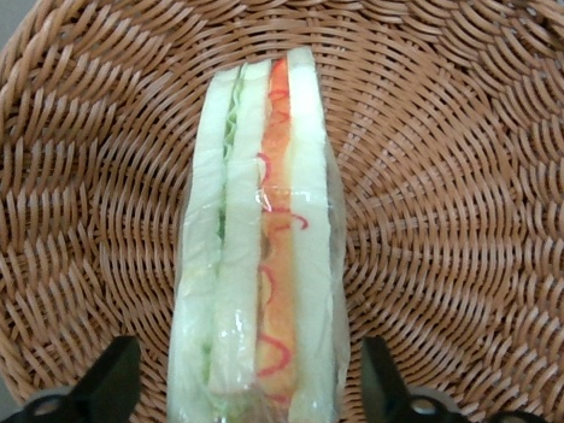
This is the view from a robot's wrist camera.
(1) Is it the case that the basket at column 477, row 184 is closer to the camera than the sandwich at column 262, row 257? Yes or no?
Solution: No
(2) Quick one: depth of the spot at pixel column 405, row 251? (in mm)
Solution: About 230 mm.
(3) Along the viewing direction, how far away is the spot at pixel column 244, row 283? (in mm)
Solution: Maybe 135 mm.
